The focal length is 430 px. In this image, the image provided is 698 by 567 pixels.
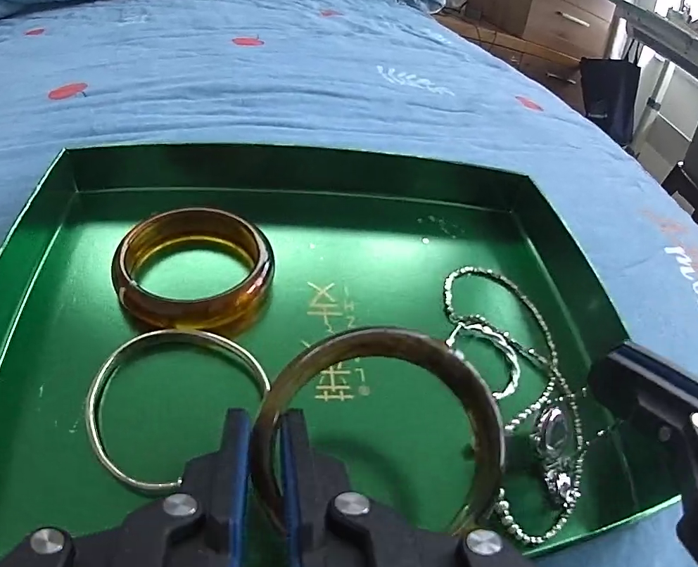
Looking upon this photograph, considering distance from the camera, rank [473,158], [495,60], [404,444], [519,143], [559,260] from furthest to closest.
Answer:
[495,60] → [519,143] → [473,158] → [559,260] → [404,444]

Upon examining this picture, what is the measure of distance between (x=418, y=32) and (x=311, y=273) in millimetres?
729

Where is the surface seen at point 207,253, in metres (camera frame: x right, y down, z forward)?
(-0.071, -0.015, 0.208)

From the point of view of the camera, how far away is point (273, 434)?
0.119m

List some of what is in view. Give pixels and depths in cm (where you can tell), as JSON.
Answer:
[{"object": "amber bangle", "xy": [195, 269]}, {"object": "silver chain", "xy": [517, 296]}, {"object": "green tray", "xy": [4, 283], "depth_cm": 14.6}, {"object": "blue bedspread", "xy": [200, 65], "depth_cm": 40.9}, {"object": "thin metal bangle", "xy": [146, 395]}, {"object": "brown bangle", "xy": [412, 353]}]

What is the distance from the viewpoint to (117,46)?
0.449m

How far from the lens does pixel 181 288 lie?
191 mm

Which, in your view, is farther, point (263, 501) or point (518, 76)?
point (518, 76)

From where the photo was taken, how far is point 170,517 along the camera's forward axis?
0.221ft

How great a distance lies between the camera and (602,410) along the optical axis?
0.190 meters

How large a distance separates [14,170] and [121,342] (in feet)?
0.629

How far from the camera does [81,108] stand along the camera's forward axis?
31.1 centimetres

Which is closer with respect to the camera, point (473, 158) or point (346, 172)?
point (346, 172)

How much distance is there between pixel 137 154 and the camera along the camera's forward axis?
21.9cm

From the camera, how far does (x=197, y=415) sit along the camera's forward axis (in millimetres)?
150

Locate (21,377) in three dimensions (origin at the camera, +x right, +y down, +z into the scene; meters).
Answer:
(-0.135, 0.039, 0.140)

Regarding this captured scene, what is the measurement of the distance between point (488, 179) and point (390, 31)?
55.5 cm

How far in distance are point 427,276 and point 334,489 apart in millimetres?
158
